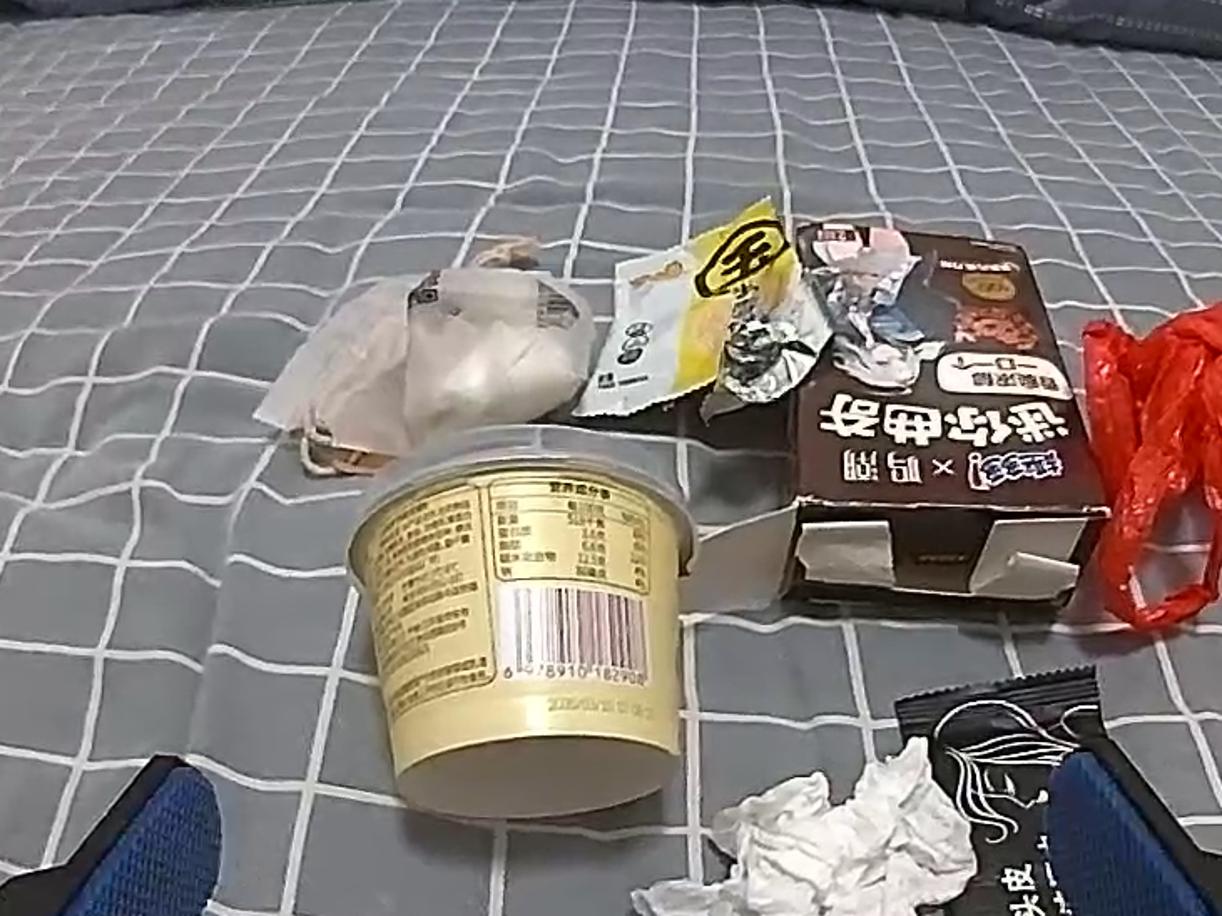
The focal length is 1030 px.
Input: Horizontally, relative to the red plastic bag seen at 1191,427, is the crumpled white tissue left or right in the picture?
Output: Left
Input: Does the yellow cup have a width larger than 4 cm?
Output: Yep
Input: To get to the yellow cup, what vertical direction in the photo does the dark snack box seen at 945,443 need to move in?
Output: Down
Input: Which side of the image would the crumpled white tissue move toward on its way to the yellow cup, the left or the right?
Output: Left
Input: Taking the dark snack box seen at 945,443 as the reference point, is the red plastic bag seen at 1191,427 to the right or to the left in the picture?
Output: Right
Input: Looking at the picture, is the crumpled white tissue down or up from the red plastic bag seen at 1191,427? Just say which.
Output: Down
